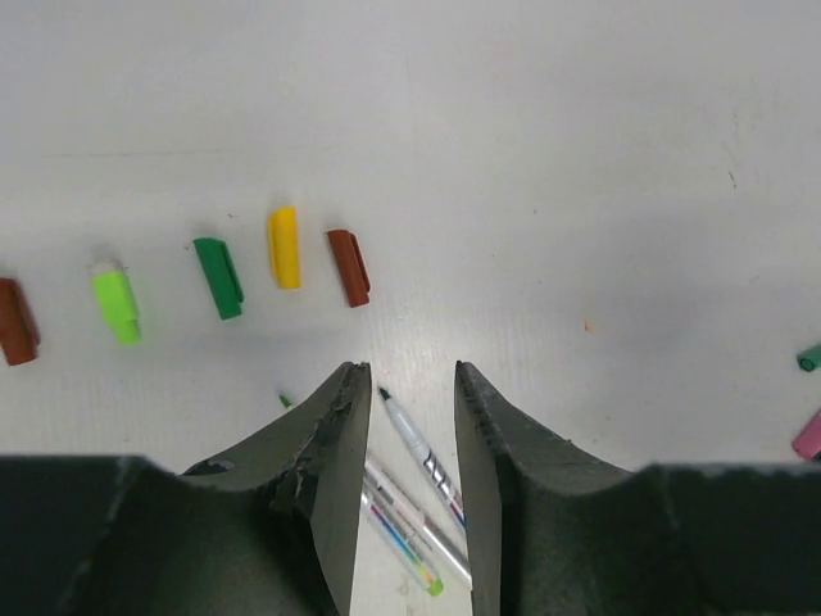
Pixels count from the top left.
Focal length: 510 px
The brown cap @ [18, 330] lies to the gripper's left.
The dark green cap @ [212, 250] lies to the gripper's left.
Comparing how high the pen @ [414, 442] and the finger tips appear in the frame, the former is lower.
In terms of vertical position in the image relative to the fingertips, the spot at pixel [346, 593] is further down.
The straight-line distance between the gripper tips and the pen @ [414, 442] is 13.5 cm.
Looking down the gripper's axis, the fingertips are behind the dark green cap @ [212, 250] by 9.8 cm.
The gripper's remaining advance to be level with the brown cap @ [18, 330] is 5.5 cm.
